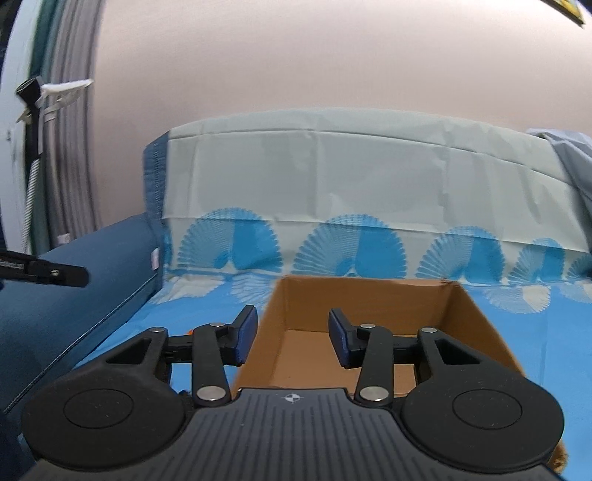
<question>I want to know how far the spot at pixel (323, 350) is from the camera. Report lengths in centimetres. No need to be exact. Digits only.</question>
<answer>41</answer>
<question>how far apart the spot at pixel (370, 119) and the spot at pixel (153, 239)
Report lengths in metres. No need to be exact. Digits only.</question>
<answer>0.63</answer>
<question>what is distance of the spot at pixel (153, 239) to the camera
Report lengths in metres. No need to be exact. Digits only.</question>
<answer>0.66</answer>
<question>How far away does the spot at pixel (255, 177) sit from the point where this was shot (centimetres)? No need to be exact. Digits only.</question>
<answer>65</answer>
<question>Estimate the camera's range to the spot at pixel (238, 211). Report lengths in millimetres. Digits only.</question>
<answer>666</answer>
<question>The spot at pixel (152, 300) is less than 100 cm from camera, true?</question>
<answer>Yes.</answer>
